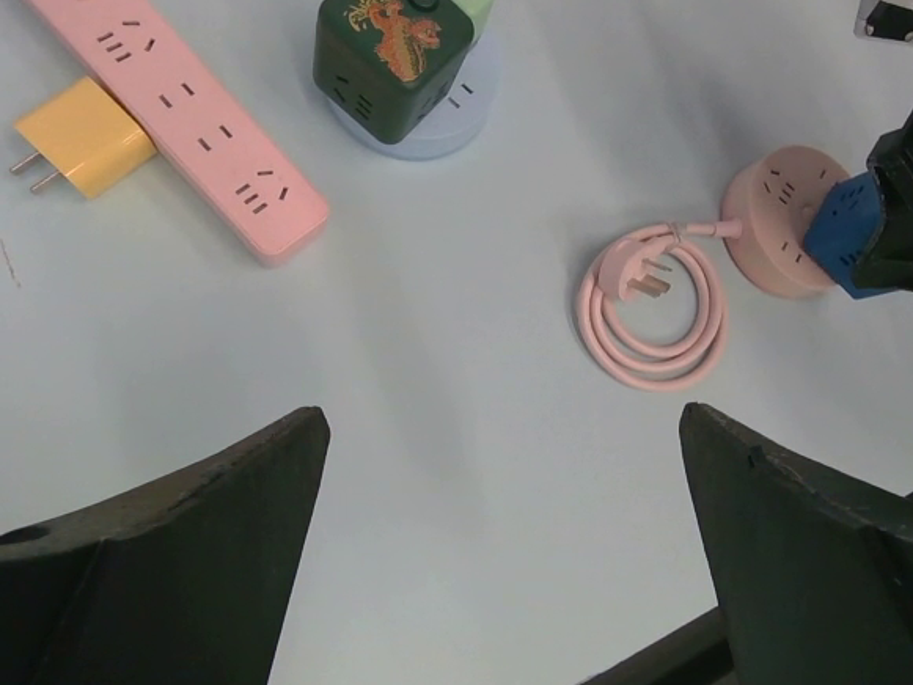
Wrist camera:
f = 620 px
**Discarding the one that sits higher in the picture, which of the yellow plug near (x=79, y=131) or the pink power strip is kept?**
the yellow plug

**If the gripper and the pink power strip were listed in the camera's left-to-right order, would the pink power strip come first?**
yes

